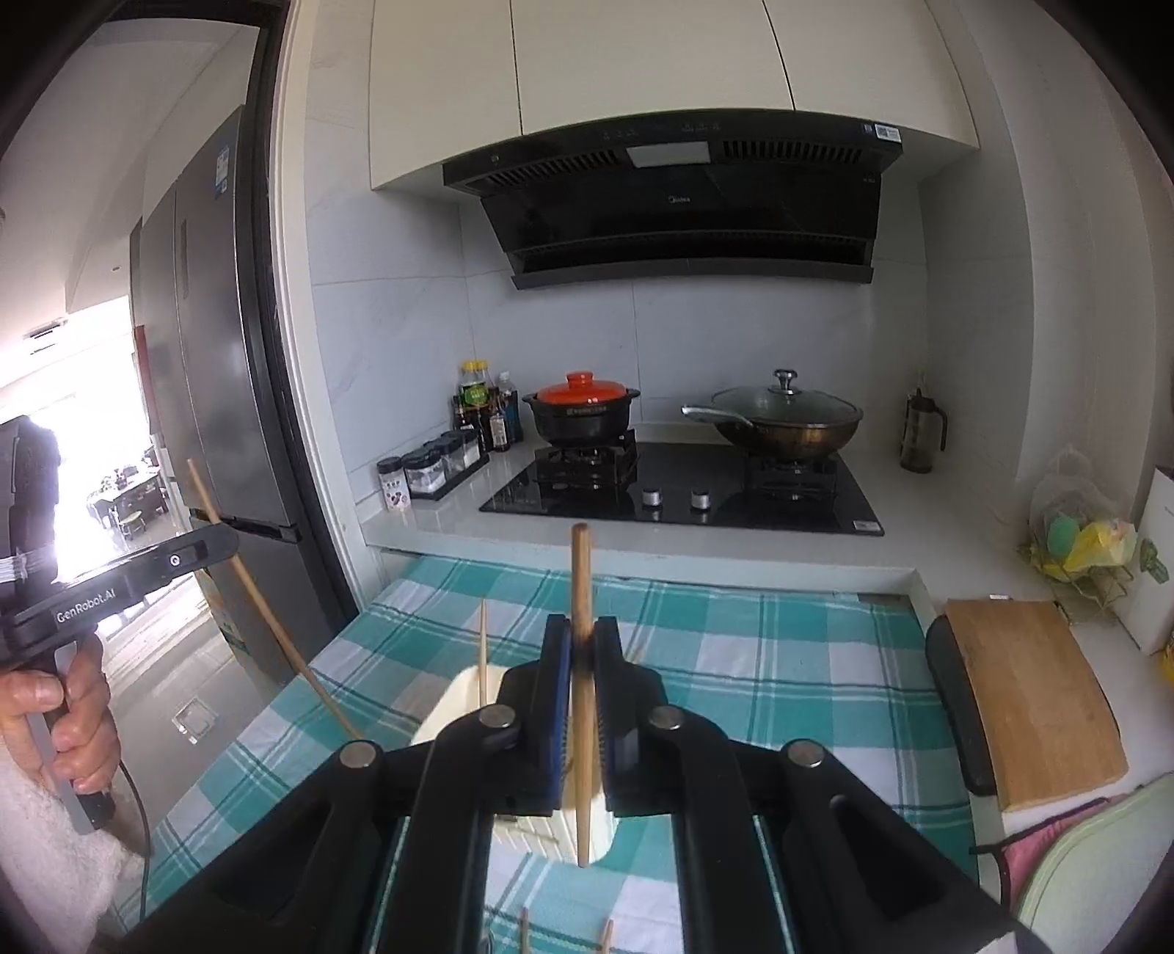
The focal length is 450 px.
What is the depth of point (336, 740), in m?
0.446
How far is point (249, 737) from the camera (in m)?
0.429
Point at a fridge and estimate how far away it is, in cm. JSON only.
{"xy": [213, 385], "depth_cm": 81.6}
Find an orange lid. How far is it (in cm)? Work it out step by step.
Position in the image: (580, 389)
Edges: (540, 389), (624, 386)
Span in pixels = √((624 − 540)² + (389 − 386)²) = 84 px
Physical span ≈ 18.1 cm
Distance = focal length × physical span / span in pixels = 450 × 18.1 / 84 = 97.0 cm
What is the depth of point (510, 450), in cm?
120.1
